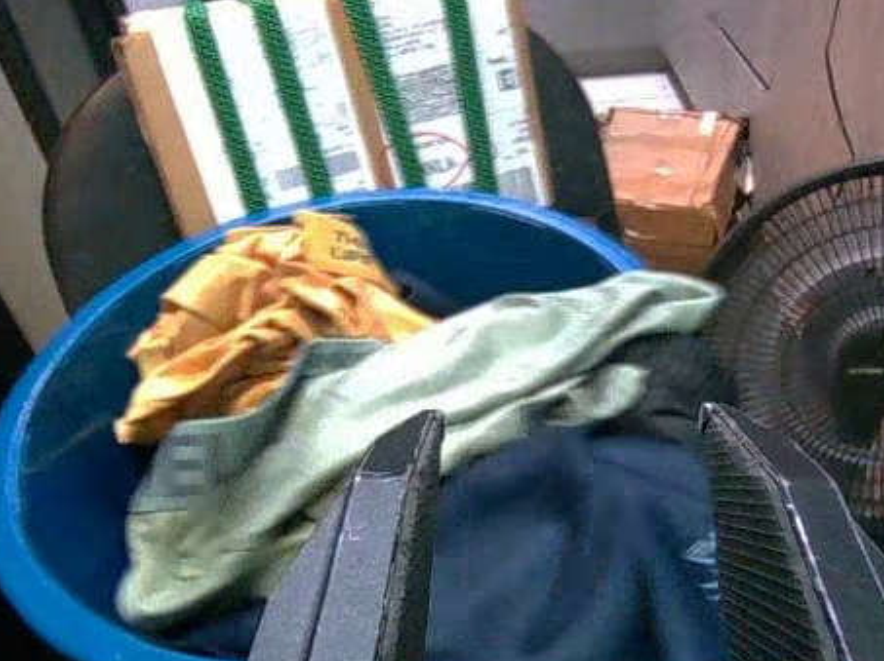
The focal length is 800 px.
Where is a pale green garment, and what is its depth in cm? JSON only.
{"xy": [430, 388], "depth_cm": 33.6}
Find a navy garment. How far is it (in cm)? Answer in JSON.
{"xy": [588, 595], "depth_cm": 22.0}
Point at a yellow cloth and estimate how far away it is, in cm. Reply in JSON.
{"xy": [244, 322], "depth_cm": 40.3}
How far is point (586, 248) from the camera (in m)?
0.426
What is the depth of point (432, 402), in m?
0.328
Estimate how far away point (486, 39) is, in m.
0.527
